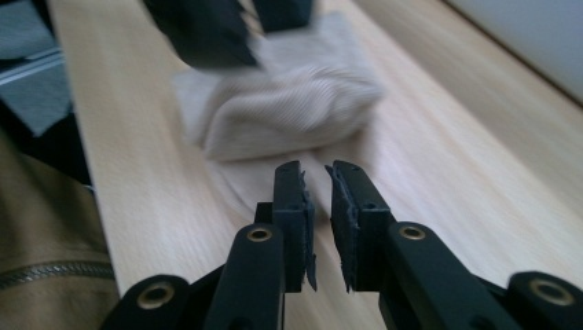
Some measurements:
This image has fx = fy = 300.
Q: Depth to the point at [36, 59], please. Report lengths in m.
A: 1.058 meters
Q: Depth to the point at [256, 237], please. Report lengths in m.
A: 0.066 meters
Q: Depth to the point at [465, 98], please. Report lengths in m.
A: 0.151 meters
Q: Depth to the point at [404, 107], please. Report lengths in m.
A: 0.150 meters
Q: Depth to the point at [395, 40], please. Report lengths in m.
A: 0.172 meters
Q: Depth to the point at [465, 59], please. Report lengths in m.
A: 0.163 meters
